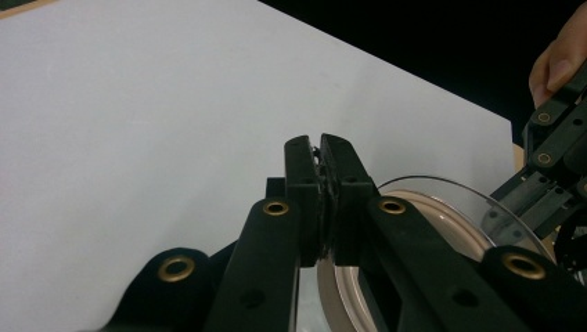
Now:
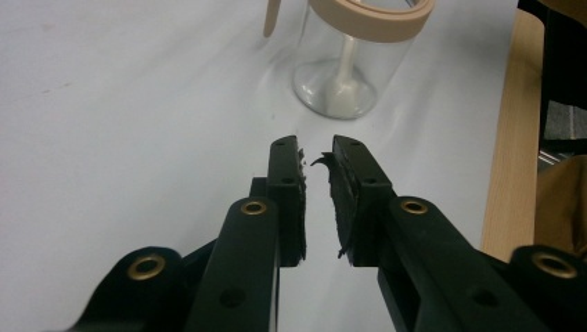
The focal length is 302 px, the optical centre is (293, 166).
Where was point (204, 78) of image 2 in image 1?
out of view
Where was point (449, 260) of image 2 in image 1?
on the gripper
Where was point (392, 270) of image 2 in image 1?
on the gripper
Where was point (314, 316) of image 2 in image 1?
out of view
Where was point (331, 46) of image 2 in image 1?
out of view
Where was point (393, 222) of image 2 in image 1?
on the gripper
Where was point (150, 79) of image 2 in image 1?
out of view
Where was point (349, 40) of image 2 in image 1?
out of view
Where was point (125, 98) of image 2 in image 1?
out of view
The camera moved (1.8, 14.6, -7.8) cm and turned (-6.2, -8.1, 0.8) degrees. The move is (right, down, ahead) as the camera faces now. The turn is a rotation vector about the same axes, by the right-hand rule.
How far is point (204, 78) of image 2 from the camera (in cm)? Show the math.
In image 1: out of view, so can't triangulate
Estimated depth ≈ 24.9 cm
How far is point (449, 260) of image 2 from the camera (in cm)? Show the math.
In image 1: it moves with the camera, so can't triangulate
Estimated depth ≈ 5.7 cm
